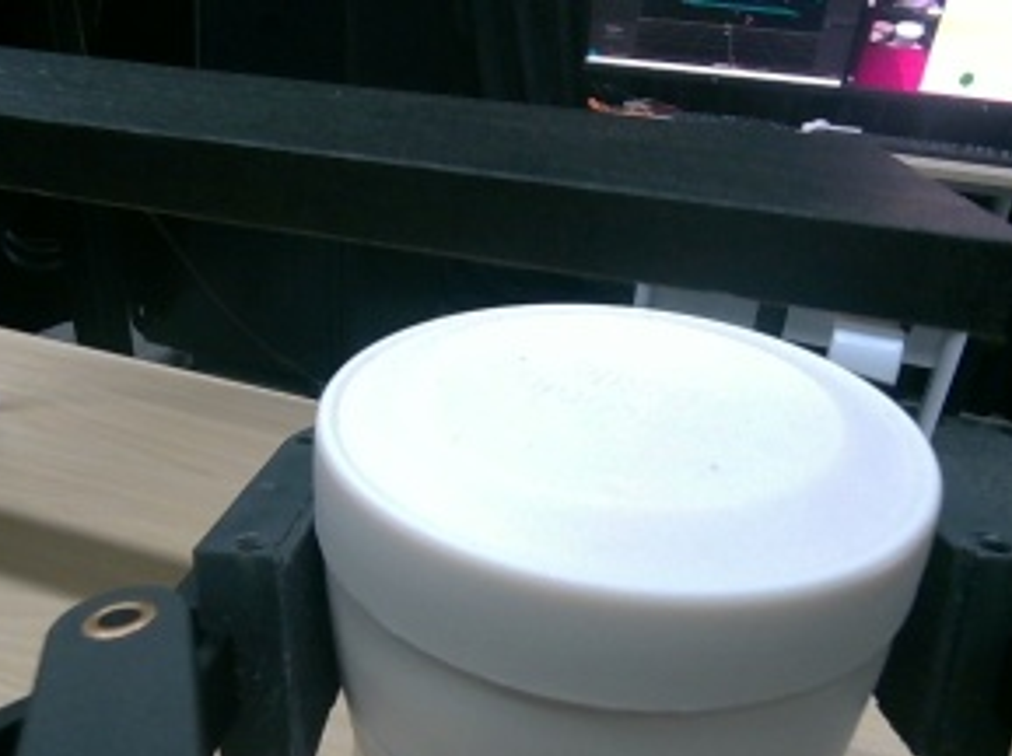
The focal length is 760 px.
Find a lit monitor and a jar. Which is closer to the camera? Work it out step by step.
Lit monitor: pixel (912, 47), depth ≈ 151.2 cm
Jar: pixel (625, 565), depth ≈ 5.6 cm
Compare the depths: 5.6 < 151.2
Closer: jar
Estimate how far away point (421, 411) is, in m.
0.073
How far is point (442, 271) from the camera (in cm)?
219.3
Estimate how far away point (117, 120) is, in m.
0.154
